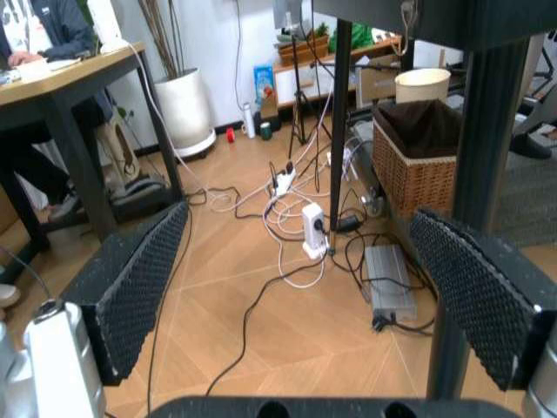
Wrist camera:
What is the distance between the wicker basket @ (416, 166) and the spot at (533, 296), measured point to point? Measure in centimetres. Answer in a sentence. -> The estimated distance from the spot at (533, 296) to the wicker basket @ (416, 166) is 100 centimetres.
is the wicker basket @ (416, 166) closer than 50 centimetres to the camera
(Y/N) -> N.
Report the depth value at the spot at (232, 47). Measure in centimetres. Answer in a sentence. -> From the viewpoint of this photo, the spot at (232, 47) is 242 centimetres away.
How much depth separates the spot at (533, 296) from the spot at (318, 197)? Measure in centimetres. Answer in a sentence. -> Relative to the camera, the spot at (318, 197) is deeper than the spot at (533, 296) by 149 centimetres.
Kindly provide the distance between the spot at (236, 194) and the spot at (318, 197). Measure in centimetres. Reply in plain English. -> Straight-line distance, the spot at (236, 194) to the spot at (318, 197): 53 centimetres.
Report the depth value at the spot at (37, 145). Measure in centimetres. Answer in a sentence. -> The camera is separated from the spot at (37, 145) by 180 centimetres.
ok so the spot at (236, 194) and the spot at (278, 228), which one is further away from the camera in this shot
Answer in a sentence. -> For the spot at (236, 194) versus the spot at (278, 228), the deeper object is the spot at (236, 194).
Find out if the spot at (291, 196) is farther than 400 centimetres from the camera
(Y/N) -> N.
